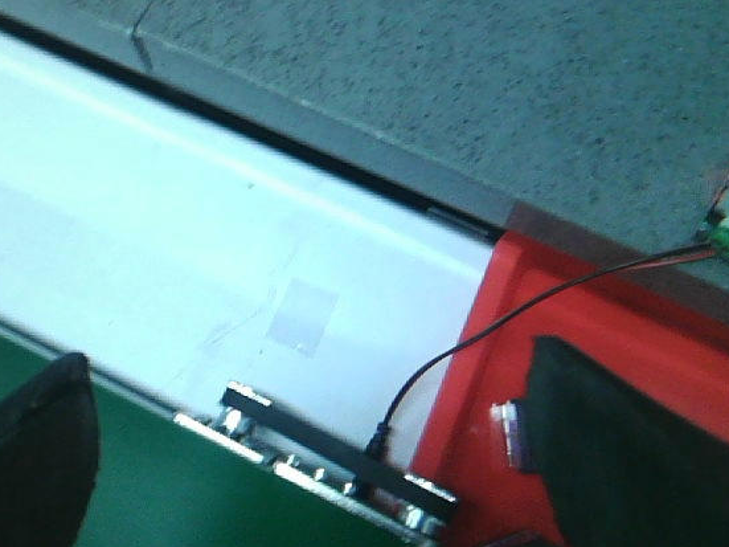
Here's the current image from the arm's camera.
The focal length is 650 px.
How far ahead along the tool axis is the red tray @ (672,351) from the TCP?
=> About 22.4 cm
Must the end effector translate rightward to align with the red tray @ (672,351)? (Y/N)
=> Y
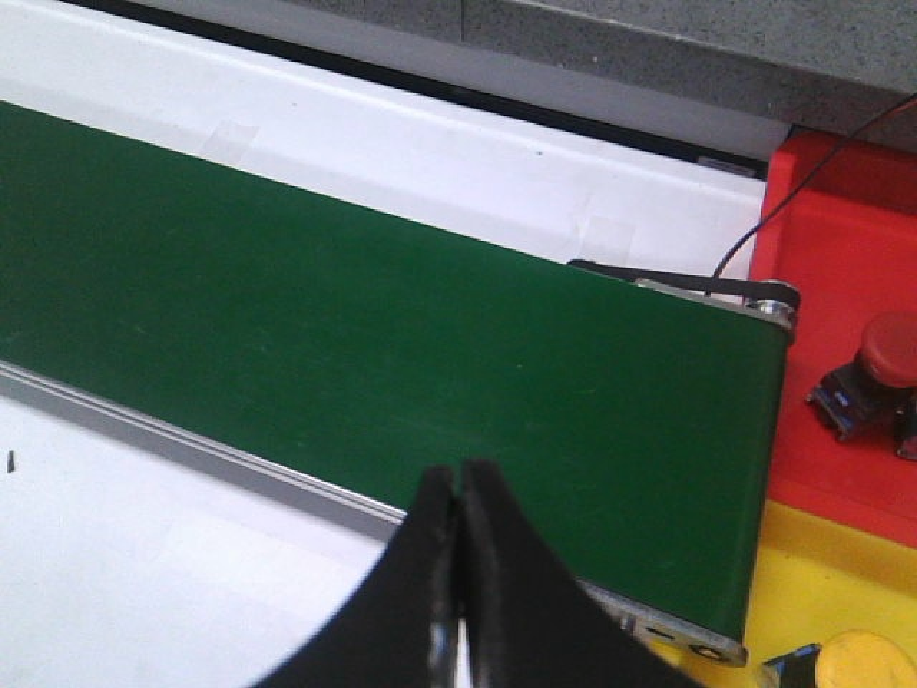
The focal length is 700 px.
How far ahead along the tool axis is the red tray @ (841,242) from the TCP?
=> About 34.6 cm
Must the end effector translate rightward to align with the yellow button @ (857,658)? (Y/N)
=> Y
